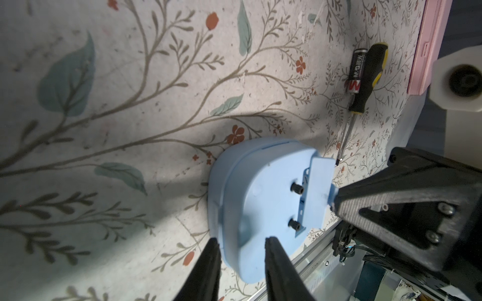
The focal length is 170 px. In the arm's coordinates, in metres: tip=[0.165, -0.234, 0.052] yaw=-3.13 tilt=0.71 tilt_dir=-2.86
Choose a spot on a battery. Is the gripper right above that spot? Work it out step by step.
Battery: at (357, 65)
Spot straight below the gripper: (240, 246)
Error right in the picture ≈ 0.198 m
Error up in the picture ≈ 0.108 m
Picture right, in the arm's axes = (cos(yaw), sin(yaw)) = (cos(-3.13), sin(-3.13)) = (-1.000, -0.012)
Picture up, in the arm's axes = (-sin(yaw), cos(yaw)) = (0.012, -1.000)
Move = error right × picture right + error up × picture up = 0.198 × (-1.000, -0.012) + 0.108 × (0.012, -1.000) = (-0.197, -0.110) m
Goal = tip + move = (0.165, -0.234) + (-0.197, -0.110) = (-0.032, -0.344) m
Distance to move = √((-0.197)² + (-0.110)²) = 0.226 m
Lined up (within 0.02 m)? 0.226 ≥ 0.02, so no
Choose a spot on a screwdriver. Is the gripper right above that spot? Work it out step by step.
Screwdriver: at (377, 54)
Spot straight below the gripper: (240, 246)
Error right in the picture ≈ 0.223 m
Error up in the picture ≈ 0.119 m
Picture right, in the arm's axes = (cos(yaw), sin(yaw)) = (cos(-3.13), sin(-3.13)) = (-1.000, -0.012)
Picture up, in the arm's axes = (-sin(yaw), cos(yaw)) = (0.012, -1.000)
Move = error right × picture right + error up × picture up = 0.223 × (-1.000, -0.012) + 0.119 × (0.012, -1.000) = (-0.222, -0.122) m
Goal = tip + move = (0.165, -0.234) + (-0.222, -0.122) = (-0.057, -0.356) m
Distance to move = √((-0.222)² + (-0.122)²) = 0.253 m
Lined up (within 0.02 m)? 0.253 ≥ 0.02, so no
